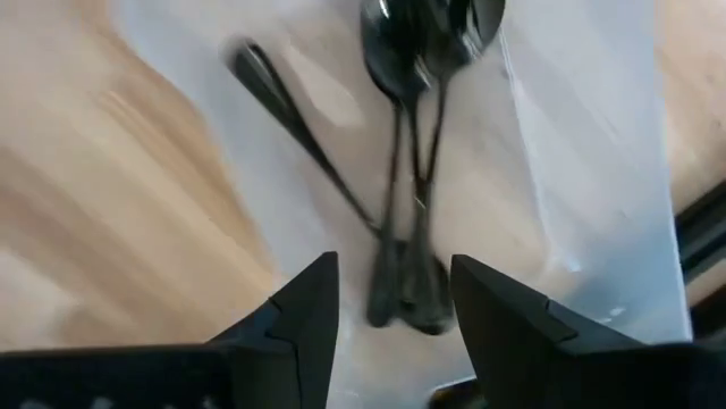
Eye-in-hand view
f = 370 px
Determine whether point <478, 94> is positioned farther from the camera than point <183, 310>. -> No
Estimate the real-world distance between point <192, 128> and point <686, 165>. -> Estimated: 25.2 cm.
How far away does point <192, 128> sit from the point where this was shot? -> About 18.3 cm.
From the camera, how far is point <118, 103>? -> Roughly 17.9 cm from the viewpoint.
